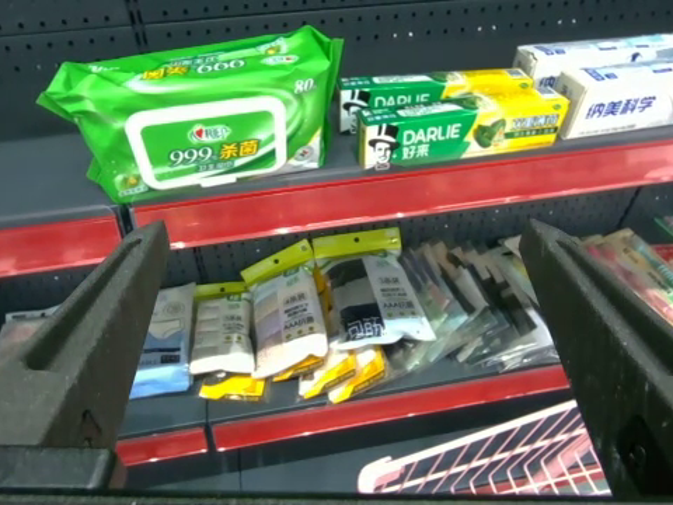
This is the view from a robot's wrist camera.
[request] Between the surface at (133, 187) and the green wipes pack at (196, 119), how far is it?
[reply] My estimate is 8.3 cm.
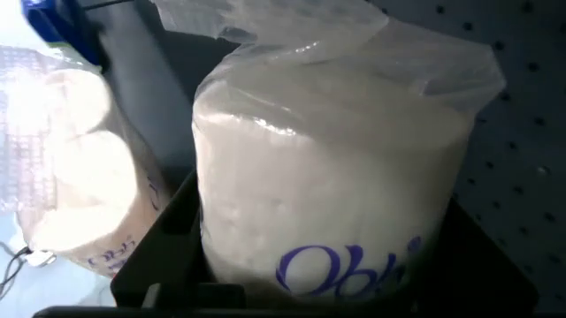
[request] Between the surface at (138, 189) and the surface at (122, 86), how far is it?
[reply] My estimate is 33.8 cm.
